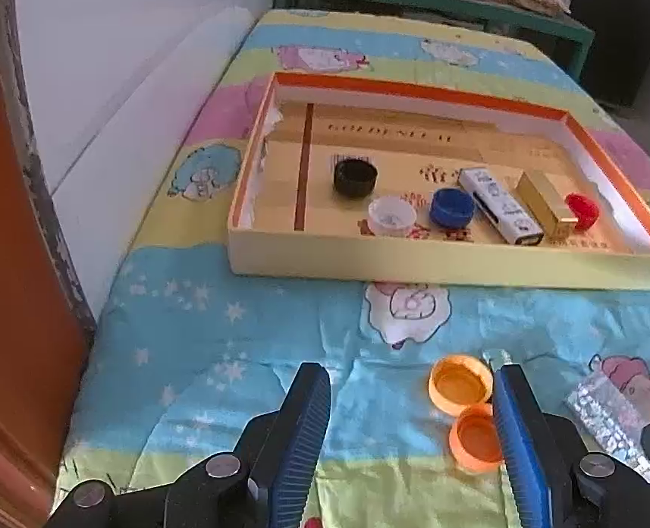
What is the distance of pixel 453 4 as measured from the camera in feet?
3.140

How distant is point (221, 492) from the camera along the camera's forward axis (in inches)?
2.90

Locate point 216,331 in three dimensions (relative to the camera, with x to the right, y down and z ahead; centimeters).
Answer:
(-5.6, 3.4, 23.4)

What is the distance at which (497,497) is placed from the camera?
0.582 ft

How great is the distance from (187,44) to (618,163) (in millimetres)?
446

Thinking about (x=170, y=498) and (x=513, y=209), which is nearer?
(x=170, y=498)

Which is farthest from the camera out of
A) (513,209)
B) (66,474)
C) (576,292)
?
(513,209)

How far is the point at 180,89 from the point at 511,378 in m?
0.347

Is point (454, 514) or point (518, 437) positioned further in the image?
point (454, 514)

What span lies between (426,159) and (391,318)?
0.166 m

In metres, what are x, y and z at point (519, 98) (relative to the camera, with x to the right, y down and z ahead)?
(0.237, -0.209, 0.521)

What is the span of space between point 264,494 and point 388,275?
7.76 inches

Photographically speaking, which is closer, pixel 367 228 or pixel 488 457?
pixel 488 457

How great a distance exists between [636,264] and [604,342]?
0.064 metres

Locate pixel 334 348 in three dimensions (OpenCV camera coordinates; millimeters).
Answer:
(4, 42, 231)

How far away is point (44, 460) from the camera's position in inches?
6.87

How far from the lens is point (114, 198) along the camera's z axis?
0.254 m

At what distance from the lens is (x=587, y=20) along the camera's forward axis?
66.56 inches

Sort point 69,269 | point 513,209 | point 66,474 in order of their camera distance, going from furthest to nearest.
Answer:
point 513,209 > point 69,269 > point 66,474

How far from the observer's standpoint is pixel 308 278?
26.5 cm

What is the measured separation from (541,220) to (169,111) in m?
0.294

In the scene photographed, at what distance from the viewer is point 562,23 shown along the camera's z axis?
96.4 cm

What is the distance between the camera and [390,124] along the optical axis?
408 millimetres
